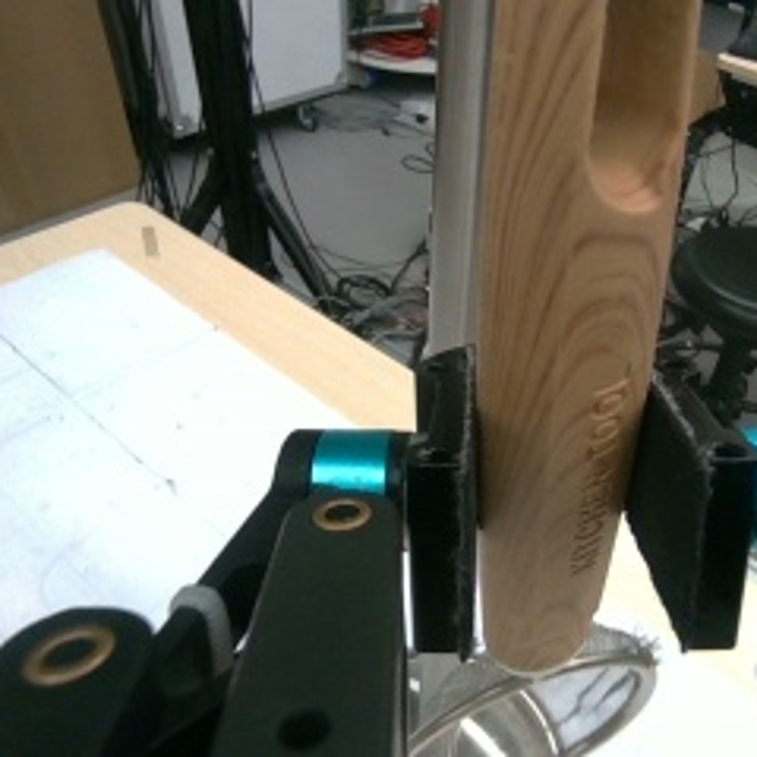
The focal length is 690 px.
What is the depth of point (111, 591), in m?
0.42
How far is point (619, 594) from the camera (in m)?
0.45
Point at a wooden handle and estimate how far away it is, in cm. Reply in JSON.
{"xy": [585, 36], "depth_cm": 6.8}
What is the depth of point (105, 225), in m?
0.76
